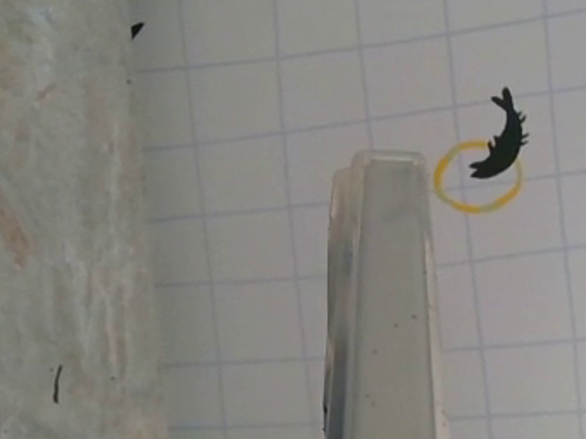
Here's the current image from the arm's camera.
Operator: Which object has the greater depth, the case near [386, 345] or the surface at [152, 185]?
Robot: surface at [152, 185]
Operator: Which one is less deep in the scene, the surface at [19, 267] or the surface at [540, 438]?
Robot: surface at [19, 267]
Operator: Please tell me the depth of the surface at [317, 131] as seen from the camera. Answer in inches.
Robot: 25.6
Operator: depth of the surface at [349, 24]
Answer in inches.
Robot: 25.3
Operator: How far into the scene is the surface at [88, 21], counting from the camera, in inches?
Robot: 21.9
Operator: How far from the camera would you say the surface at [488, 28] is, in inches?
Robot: 24.0
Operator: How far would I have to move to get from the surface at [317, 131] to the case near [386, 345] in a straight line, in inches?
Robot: 23.0
